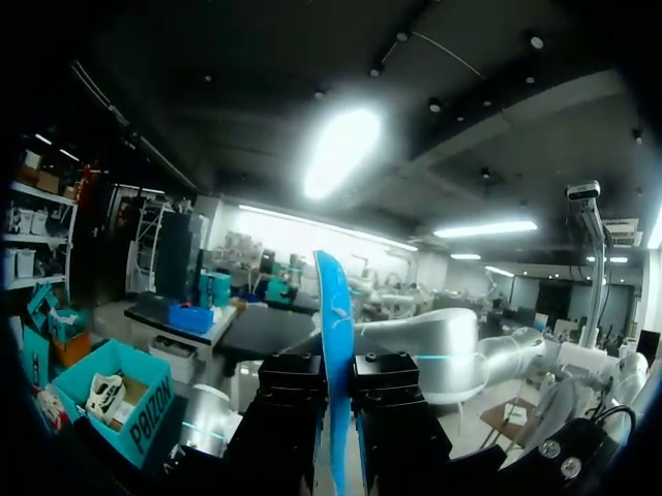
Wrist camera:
- nearest pick (pixel (475, 282), pixel (492, 147)): pixel (492, 147)
- camera distance pixel (239, 267) minus pixel (217, 109): 3.51 m
- nearest to cam (pixel (458, 90)|pixel (420, 200)): pixel (458, 90)
- pixel (176, 228) camera distance: 1.43 m
- pixel (458, 90) distance from pixel (176, 228): 2.92 m
- measured distance pixel (475, 282) to pixel (217, 109): 7.49 m
